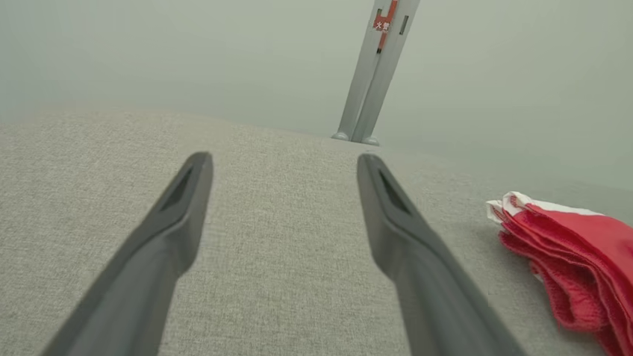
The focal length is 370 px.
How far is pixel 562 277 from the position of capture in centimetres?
28.3

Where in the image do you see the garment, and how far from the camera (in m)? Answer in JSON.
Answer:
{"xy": [609, 284], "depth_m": 0.260}

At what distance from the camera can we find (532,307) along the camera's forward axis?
0.972 ft

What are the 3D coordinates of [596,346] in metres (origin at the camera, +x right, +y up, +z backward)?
(0.196, -0.118, -0.281)

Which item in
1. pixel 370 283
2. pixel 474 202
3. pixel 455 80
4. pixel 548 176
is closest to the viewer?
pixel 370 283

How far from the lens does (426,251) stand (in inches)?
3.01

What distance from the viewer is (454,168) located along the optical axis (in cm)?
47.5

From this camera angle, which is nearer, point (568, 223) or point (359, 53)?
point (568, 223)

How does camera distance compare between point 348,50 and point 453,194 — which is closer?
point 453,194

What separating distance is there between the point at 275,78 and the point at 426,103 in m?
0.321

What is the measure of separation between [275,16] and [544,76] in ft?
1.827

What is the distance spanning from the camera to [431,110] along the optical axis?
0.796 m

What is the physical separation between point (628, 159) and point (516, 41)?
0.445 m

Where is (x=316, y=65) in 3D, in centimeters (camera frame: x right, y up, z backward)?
(0.0, 22.5, -71.7)

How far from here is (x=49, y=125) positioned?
0.361 meters

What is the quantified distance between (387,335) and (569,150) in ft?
2.763

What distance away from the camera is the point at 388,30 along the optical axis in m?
0.694

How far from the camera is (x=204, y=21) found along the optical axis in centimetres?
64.8
